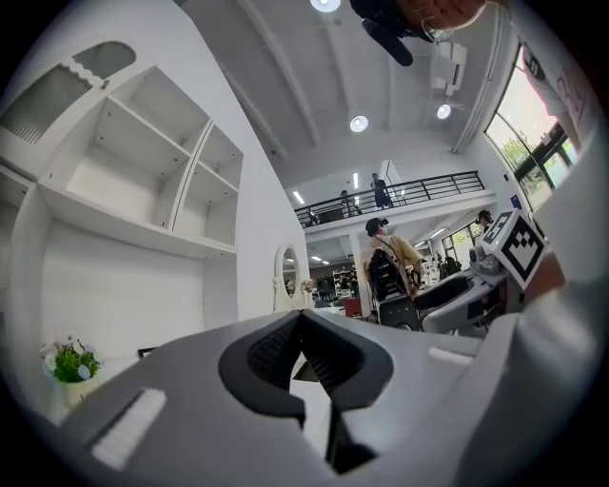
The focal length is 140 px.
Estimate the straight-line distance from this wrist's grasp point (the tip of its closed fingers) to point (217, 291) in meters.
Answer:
0.64

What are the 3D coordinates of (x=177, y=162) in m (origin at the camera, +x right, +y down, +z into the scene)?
(-0.489, -0.313, 0.415)

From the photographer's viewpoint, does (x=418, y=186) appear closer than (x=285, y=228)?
No

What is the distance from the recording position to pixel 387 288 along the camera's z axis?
1139 mm

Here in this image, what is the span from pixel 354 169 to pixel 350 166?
22.0 centimetres

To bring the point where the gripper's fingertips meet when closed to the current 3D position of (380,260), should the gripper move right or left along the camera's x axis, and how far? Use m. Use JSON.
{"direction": "right", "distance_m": 0.705}

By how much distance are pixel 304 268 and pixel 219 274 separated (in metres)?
1.62

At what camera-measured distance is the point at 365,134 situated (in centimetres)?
440.7

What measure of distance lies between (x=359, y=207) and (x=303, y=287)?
3.65 metres

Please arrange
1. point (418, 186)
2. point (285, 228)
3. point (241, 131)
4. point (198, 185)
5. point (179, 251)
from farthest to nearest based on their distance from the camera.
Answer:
point (418, 186) → point (285, 228) → point (241, 131) → point (198, 185) → point (179, 251)

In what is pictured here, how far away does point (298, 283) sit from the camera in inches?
69.25

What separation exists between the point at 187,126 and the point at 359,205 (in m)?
4.63

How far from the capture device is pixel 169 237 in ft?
1.14

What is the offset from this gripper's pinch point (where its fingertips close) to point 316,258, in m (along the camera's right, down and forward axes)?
(0.607, 0.661, 5.921)

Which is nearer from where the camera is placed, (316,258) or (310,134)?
(310,134)

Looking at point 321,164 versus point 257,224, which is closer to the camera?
point 257,224

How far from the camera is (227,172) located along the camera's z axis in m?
0.77

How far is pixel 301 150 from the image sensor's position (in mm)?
5030

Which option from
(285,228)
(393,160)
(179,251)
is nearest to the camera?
(179,251)

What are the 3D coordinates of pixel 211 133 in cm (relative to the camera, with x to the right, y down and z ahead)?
(-47.6, -57.2, 57.7)

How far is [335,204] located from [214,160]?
4291 mm

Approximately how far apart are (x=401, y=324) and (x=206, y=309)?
1.37 metres

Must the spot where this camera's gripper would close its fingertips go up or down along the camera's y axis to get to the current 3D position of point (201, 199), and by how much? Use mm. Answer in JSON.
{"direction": "up", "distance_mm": 281}

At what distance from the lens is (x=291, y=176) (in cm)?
534.7

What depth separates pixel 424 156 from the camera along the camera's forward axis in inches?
154.96

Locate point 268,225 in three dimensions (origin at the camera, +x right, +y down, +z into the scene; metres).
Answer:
(-0.332, -0.157, 1.416)

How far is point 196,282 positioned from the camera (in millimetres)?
599
